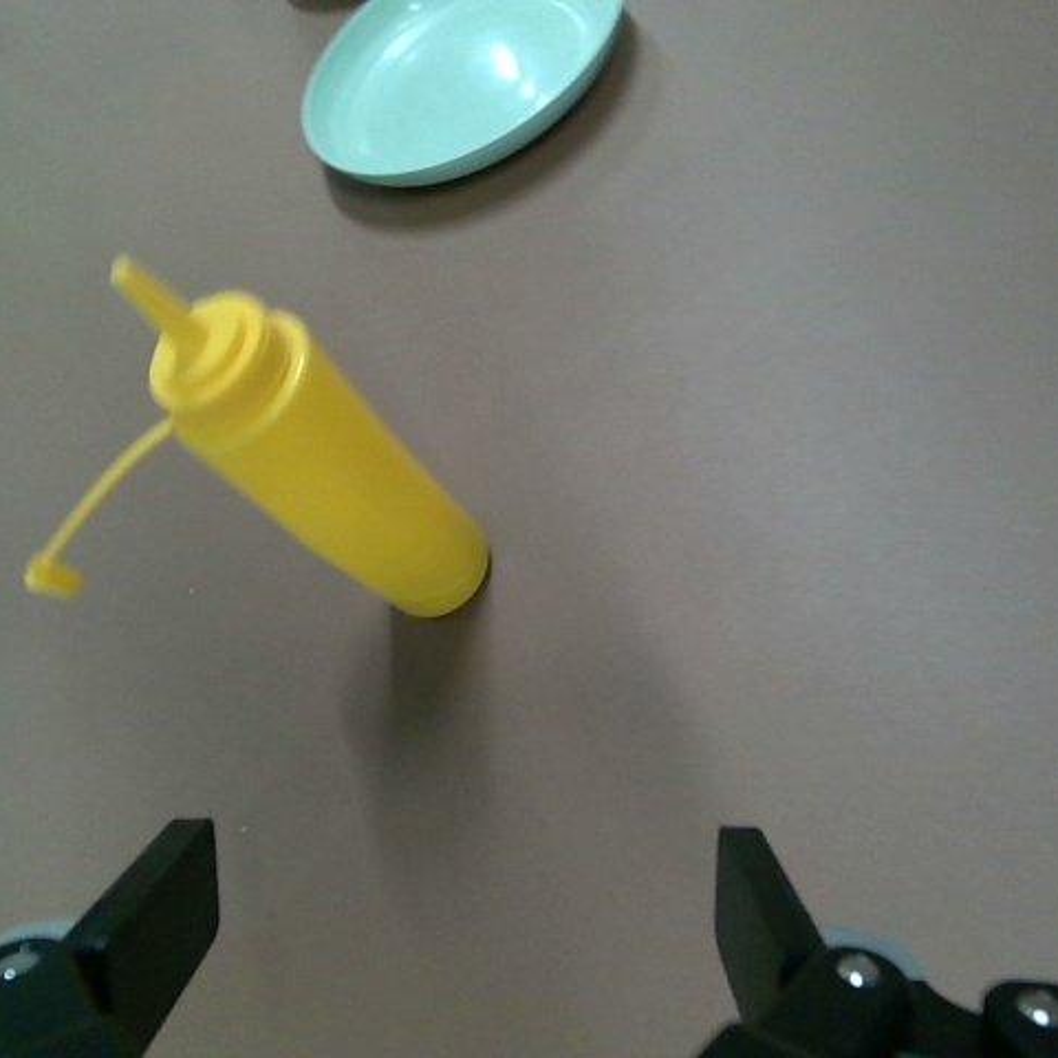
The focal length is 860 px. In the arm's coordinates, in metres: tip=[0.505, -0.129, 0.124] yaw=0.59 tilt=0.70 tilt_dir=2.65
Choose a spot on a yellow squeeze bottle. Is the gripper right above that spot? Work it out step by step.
Yellow squeeze bottle: at (252, 395)
Spot straight below the gripper: (639, 891)
Offset right in the picture ≈ -0.065 m
Offset up in the picture ≈ 0.119 m
Picture right, in the arm's axes = (cos(yaw), sin(yaw)) = (cos(0.59), sin(0.59)) = (0.831, 0.556)
Picture up, in the arm's axes = (-sin(yaw), cos(yaw)) = (-0.556, 0.831)
Move = offset right * picture right + offset up * picture up = -0.065 * (0.831, 0.556) + 0.119 * (-0.556, 0.831) = (-0.120, 0.063) m
Goal = tip + move = (0.505, -0.129) + (-0.120, 0.063) = (0.385, -0.066) m
Length of the move = sqrt((-0.120)^2 + 0.063^2) = 0.136 m
Lined up (within 0.02 m)? 0.136 >= 0.02, so no
